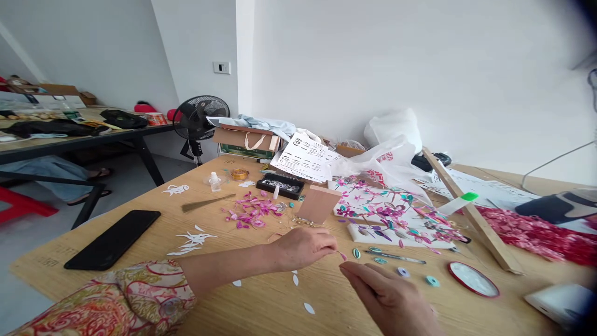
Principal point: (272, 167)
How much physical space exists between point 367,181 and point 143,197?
0.855 meters

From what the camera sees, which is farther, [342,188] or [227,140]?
[227,140]

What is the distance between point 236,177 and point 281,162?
197 millimetres

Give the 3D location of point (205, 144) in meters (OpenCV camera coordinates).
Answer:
(-0.549, -0.249, 1.188)

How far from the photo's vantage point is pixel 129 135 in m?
1.008

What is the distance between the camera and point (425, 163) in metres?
0.861

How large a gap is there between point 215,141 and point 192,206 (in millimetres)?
463

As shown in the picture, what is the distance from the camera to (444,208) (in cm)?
49.0

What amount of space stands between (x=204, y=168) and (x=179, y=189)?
0.162 meters

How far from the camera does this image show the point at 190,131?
43.32 inches

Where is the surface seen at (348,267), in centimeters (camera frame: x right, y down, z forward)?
(10.4, 18.2, 20.0)

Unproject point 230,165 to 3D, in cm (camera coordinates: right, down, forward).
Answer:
(-20.0, -1.5, 68.8)

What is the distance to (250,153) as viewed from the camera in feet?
2.512

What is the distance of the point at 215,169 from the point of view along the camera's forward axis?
0.638 metres

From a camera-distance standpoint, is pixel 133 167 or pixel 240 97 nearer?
pixel 240 97

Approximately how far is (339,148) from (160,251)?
86.6 centimetres

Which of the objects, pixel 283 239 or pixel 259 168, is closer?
pixel 283 239

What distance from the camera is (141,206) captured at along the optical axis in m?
0.424

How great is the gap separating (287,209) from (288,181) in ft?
0.540

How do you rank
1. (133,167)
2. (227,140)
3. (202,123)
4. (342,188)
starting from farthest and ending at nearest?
1. (133,167)
2. (202,123)
3. (227,140)
4. (342,188)

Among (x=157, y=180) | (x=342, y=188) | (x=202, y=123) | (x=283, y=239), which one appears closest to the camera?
(x=283, y=239)

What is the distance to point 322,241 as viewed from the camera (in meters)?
0.216

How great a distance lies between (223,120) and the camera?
608mm
